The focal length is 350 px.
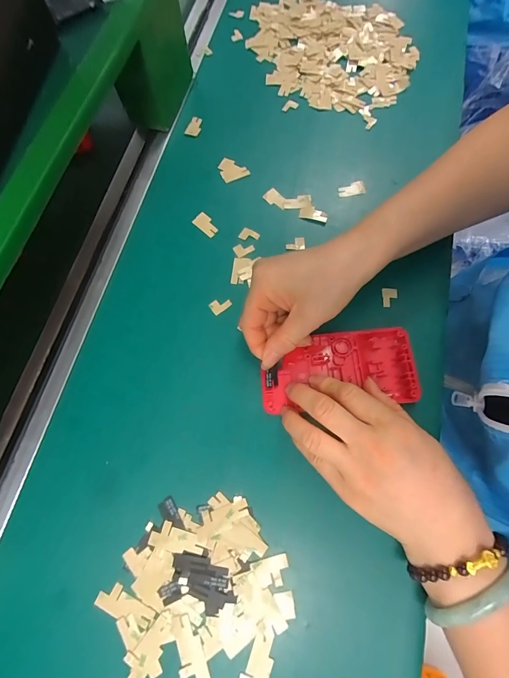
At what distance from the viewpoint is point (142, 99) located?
1.142 feet

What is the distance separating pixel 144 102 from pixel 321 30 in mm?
246

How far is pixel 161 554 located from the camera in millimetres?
249

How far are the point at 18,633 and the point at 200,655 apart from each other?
0.854 feet

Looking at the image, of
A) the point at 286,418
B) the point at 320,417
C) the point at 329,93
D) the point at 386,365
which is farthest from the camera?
the point at 329,93

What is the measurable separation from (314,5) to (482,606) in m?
0.620

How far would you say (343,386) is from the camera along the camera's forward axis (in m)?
0.255

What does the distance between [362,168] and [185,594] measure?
461 mm

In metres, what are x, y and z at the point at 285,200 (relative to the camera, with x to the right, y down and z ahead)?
(0.031, -0.138, 0.348)

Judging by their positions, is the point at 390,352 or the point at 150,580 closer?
the point at 150,580

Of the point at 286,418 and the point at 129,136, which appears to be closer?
the point at 286,418

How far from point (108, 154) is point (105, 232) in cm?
11.4

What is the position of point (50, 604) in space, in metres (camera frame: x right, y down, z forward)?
(-0.227, 0.296, 0.388)

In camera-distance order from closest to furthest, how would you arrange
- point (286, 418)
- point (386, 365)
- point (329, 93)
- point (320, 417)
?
point (320, 417), point (286, 418), point (386, 365), point (329, 93)

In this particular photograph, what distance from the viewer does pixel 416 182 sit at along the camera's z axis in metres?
0.266

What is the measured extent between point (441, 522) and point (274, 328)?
168mm

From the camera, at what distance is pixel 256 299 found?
0.255 meters

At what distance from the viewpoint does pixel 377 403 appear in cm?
23.8

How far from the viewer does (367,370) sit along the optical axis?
284 mm

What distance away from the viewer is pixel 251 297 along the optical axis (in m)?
0.260

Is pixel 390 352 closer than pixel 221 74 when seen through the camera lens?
Yes

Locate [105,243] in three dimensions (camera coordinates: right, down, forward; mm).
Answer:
(-148, -95, 345)

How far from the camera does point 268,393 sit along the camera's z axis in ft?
0.917
